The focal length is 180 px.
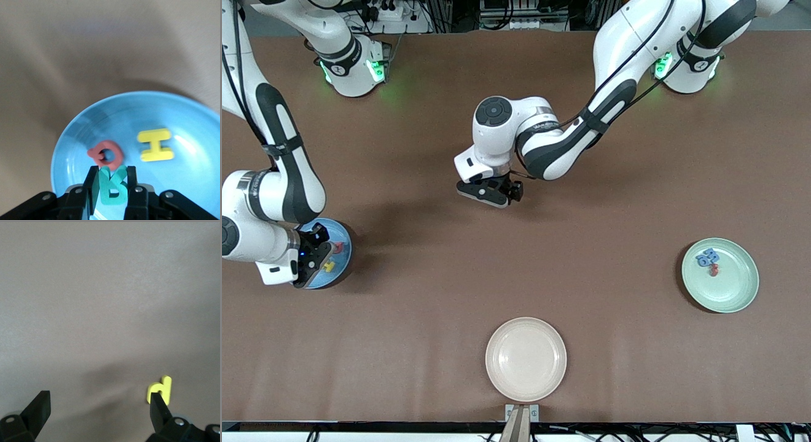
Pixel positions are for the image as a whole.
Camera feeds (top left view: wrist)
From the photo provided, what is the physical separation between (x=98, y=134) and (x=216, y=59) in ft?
0.431

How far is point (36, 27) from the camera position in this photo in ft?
0.603

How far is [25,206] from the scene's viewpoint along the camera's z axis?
10.5cm

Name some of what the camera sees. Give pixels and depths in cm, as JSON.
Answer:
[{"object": "blue plate", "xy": [197, 183], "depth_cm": 17.2}]

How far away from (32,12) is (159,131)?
170mm

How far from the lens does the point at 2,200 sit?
252 mm

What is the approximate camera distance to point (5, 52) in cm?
19.9

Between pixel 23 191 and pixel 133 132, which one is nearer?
pixel 133 132

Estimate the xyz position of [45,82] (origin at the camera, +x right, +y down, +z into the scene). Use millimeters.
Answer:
(-68, -29, 195)

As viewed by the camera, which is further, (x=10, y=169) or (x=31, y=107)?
(x=10, y=169)

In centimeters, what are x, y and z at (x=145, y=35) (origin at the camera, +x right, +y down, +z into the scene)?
(3.2, -6.8, 15.9)

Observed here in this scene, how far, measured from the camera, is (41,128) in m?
0.209

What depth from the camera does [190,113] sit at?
0.494ft

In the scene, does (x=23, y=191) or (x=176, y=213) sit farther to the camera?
(x=23, y=191)

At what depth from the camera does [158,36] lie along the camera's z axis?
0.156 metres

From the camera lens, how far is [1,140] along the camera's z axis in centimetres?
22.8

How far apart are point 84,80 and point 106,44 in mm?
42

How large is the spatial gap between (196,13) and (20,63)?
0.591ft
